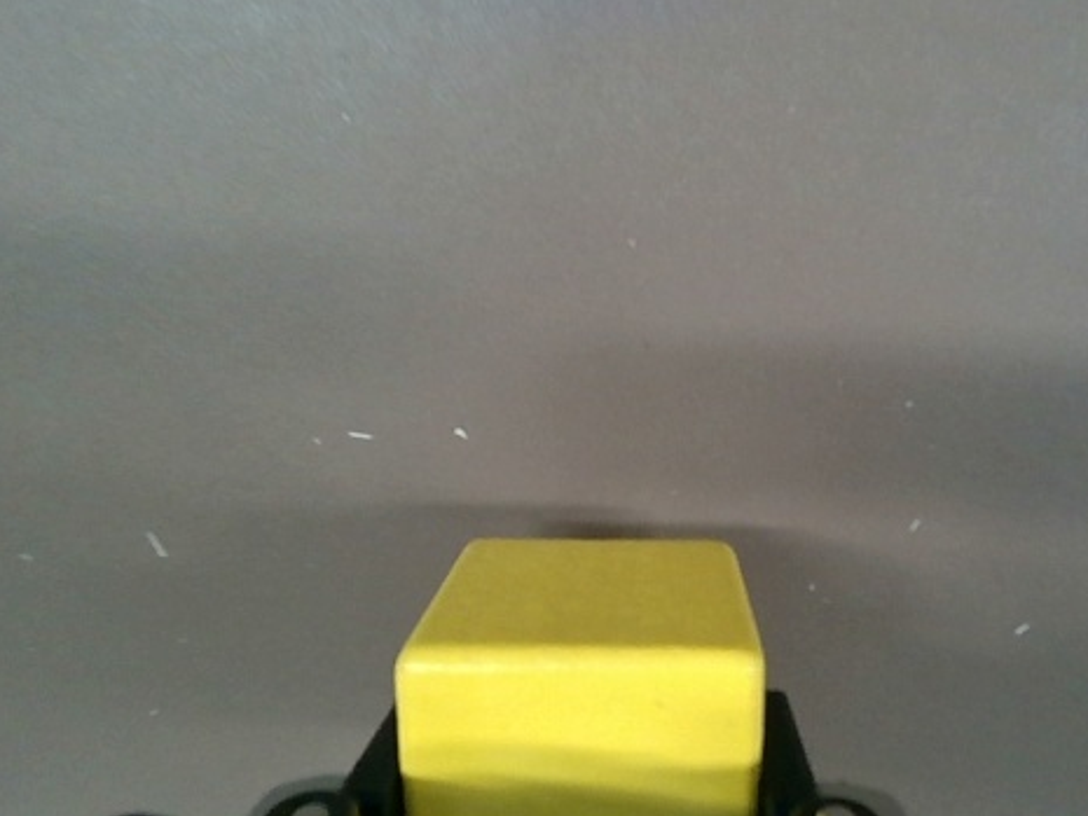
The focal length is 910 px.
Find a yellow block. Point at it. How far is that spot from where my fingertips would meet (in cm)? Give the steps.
Where the fingertips would meet: pixel (601, 739), depth ≈ 16.4 cm
Yellow block: pixel (579, 676), depth ≈ 12.4 cm
Ahead = object depth − fingertip depth = 12.4 − 16.4 = -4.0 cm
Right of the fingertips ≈ 0.0 cm
Down from the fingertips ≈ -2.3 cm
Distance = √(ahead² + right² + down²) = √((-4.0)² + 0.0² + (-2.3)²) = 4.6 cm
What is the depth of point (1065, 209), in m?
0.182
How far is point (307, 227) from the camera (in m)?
0.186
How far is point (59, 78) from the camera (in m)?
0.180
